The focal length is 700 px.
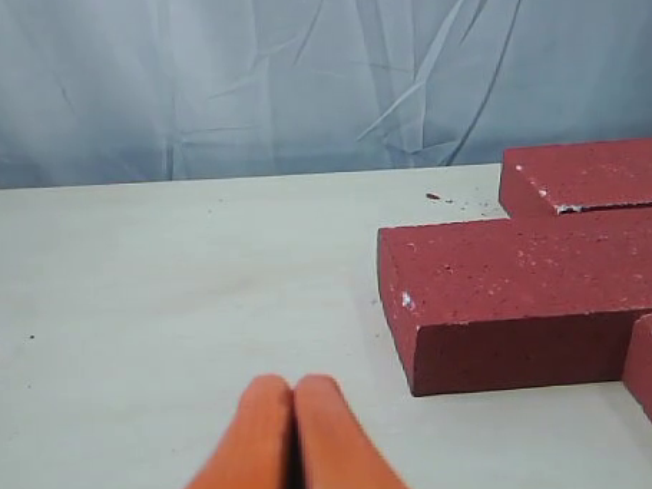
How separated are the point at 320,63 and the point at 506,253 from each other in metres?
0.33

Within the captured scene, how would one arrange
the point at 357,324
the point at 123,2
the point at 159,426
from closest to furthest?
the point at 159,426
the point at 357,324
the point at 123,2

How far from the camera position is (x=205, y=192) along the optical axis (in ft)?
2.19

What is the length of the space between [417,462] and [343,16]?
45.4cm

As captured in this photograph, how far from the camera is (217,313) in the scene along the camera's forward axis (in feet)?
1.60

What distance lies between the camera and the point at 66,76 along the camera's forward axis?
692 mm

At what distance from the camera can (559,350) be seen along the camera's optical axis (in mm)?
405

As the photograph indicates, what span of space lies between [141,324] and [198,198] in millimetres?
203

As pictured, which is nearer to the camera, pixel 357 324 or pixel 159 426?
pixel 159 426

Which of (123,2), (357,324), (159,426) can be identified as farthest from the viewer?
(123,2)

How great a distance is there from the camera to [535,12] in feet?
2.27

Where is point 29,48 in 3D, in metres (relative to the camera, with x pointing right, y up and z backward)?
(-0.290, 0.192, -0.677)

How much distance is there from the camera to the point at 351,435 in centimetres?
9.4

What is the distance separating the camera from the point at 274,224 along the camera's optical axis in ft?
1.98

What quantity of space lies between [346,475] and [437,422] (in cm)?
32.0

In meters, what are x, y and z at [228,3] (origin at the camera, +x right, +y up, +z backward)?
(-0.092, 0.227, -0.663)

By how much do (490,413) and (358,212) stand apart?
0.26m

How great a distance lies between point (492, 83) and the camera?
723 millimetres

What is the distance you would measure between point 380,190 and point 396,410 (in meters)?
0.30

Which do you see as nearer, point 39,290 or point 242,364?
point 242,364

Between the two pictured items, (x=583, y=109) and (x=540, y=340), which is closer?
(x=540, y=340)

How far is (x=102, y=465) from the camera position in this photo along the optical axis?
365 mm

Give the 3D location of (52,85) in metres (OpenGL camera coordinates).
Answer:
(-0.274, 0.159, -0.695)
